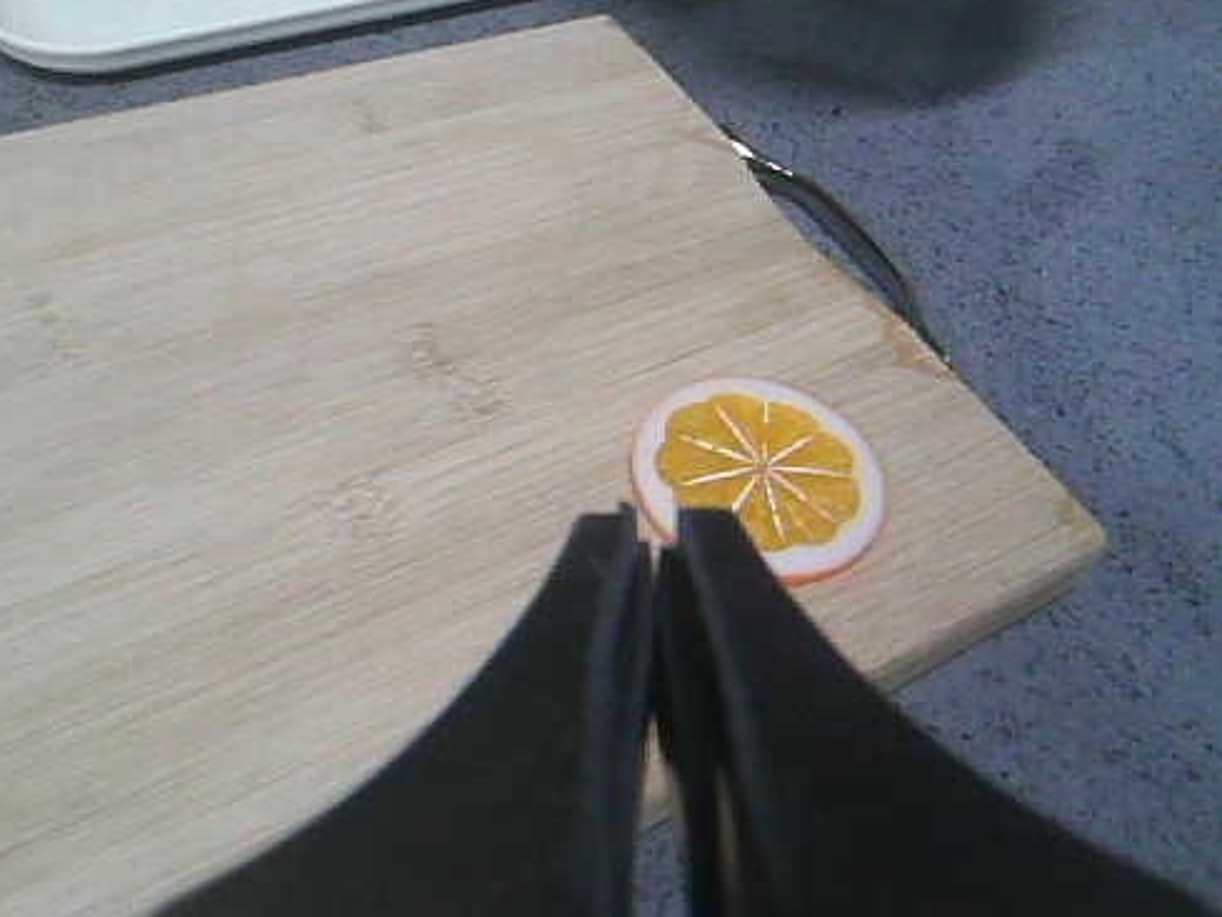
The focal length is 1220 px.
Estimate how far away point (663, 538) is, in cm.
27.2
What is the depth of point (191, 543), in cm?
25.6
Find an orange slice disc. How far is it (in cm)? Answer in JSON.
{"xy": [755, 448], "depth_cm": 28.8}
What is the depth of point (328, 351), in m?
0.298
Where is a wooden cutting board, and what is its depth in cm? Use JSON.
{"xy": [248, 388], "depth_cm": 28.7}
